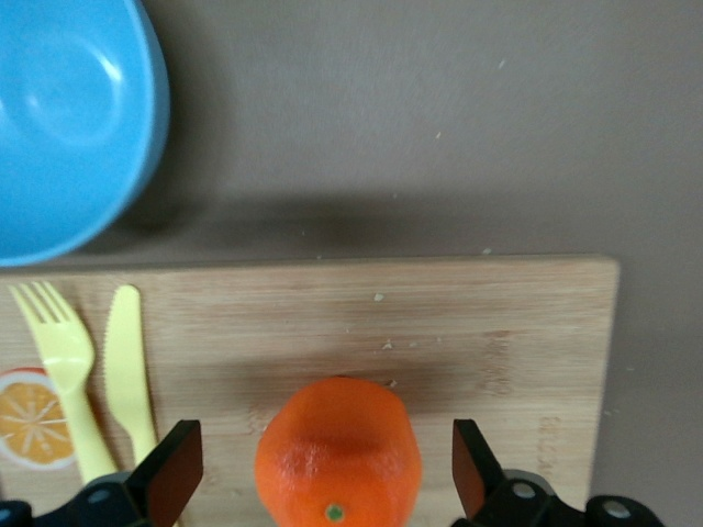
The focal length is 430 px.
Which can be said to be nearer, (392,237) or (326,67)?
(326,67)

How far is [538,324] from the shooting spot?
20.8 cm

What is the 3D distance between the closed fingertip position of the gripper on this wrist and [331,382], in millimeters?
40

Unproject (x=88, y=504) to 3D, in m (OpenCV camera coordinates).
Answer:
(-0.064, 0.056, 0.101)

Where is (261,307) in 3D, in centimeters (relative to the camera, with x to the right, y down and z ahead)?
(-4.5, 1.9, 20.6)

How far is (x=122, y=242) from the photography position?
0.210 m

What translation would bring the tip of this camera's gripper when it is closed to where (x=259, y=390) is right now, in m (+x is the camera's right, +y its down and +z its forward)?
(-0.038, 0.000, 0.053)

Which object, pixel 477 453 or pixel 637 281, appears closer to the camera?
pixel 477 453

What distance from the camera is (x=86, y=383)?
0.695ft

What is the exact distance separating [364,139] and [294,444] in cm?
13.6

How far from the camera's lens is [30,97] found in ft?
0.591

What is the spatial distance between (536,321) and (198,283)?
16.5 centimetres

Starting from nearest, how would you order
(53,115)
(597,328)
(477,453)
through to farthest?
1. (477,453)
2. (53,115)
3. (597,328)

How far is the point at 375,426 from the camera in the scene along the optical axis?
17.7cm

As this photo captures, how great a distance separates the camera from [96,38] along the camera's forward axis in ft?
0.555

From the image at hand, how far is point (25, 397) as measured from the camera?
8.46 inches

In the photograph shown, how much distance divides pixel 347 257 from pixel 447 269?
0.161 ft

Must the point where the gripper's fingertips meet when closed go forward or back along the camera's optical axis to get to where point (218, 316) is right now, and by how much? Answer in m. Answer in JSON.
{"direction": "forward", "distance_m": 0.043}

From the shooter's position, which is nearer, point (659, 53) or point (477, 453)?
point (477, 453)

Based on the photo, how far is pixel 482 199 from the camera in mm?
205

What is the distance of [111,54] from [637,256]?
0.258m

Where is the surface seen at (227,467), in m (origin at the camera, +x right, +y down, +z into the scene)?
(-0.069, 0.108, 0.230)

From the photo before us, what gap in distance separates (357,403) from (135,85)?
16.1cm

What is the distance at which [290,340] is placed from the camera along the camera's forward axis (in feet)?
0.691

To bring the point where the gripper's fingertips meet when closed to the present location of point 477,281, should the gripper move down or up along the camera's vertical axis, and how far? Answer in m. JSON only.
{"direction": "up", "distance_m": 0.056}

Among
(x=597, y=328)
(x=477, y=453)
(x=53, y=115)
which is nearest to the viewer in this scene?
(x=477, y=453)

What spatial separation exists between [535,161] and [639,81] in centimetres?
5.7
